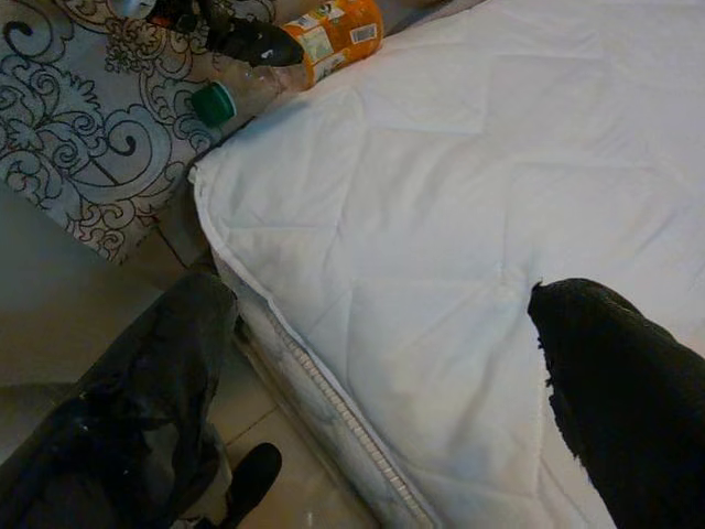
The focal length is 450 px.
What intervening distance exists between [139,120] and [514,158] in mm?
268

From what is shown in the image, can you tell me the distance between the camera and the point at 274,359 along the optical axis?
380mm

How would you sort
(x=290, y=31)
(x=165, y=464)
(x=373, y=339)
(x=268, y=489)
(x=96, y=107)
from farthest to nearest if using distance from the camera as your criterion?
1. (x=268, y=489)
2. (x=290, y=31)
3. (x=96, y=107)
4. (x=373, y=339)
5. (x=165, y=464)

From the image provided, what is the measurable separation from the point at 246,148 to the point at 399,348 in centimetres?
19.6

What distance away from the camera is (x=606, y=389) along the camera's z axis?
7.5cm

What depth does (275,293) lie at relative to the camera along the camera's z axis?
0.314 meters

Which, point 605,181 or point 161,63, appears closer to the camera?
point 605,181

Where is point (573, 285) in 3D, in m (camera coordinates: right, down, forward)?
(0.045, 0.005, 0.090)

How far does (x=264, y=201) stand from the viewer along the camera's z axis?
0.323 meters

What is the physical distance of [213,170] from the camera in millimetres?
348

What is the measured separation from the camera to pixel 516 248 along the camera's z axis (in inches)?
10.38

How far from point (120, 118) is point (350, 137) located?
16.5 centimetres

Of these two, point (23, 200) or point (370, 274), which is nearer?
point (370, 274)

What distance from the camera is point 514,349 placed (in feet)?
0.786

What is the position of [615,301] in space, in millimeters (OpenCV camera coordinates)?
(49, 7, 82)

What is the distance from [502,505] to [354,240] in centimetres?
16.8

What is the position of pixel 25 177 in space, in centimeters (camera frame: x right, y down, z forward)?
(-22.2, -5.7, 30.5)

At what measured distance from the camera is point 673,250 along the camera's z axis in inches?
9.85

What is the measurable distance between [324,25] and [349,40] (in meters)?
0.024

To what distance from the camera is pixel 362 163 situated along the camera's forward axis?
31.6 centimetres

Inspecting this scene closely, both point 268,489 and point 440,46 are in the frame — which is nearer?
point 440,46

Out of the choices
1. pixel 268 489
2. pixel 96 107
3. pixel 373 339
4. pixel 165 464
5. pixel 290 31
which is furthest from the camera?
pixel 268 489

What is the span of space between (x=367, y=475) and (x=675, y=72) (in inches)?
14.58
